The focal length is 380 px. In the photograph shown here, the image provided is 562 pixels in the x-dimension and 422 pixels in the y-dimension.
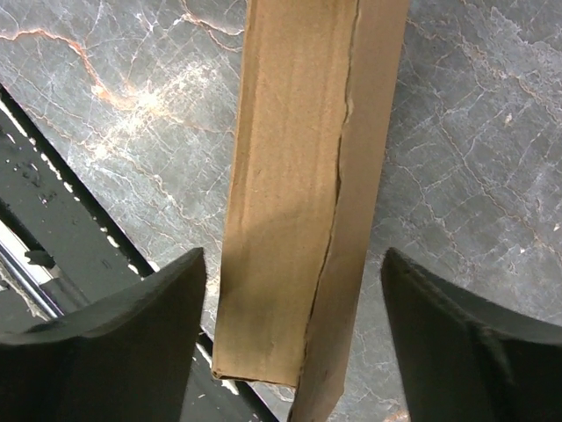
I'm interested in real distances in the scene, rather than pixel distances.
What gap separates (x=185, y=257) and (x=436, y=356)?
86mm

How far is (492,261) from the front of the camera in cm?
22.6

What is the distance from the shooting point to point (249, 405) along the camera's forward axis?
0.255 metres

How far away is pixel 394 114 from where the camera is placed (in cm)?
21.3

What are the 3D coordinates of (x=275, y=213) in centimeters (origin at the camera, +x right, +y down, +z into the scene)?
(-0.2, 0.1, 12.8)

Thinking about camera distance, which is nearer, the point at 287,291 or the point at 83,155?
the point at 287,291

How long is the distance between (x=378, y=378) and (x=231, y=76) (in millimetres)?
210

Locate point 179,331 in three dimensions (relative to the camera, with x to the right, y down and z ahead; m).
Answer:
(-0.028, 0.034, 0.108)

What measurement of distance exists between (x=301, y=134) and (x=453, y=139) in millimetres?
132

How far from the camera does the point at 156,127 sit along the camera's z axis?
22.2 cm

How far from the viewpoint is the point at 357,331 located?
0.240 metres

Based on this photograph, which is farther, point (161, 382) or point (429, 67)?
point (429, 67)

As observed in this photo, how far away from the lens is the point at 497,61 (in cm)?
20.4

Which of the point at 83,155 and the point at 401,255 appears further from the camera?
the point at 83,155

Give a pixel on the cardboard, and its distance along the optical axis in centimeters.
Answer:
[305,176], 12.3 centimeters

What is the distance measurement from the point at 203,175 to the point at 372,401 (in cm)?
18.4

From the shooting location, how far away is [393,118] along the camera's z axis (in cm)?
21.3

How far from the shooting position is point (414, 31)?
0.668ft
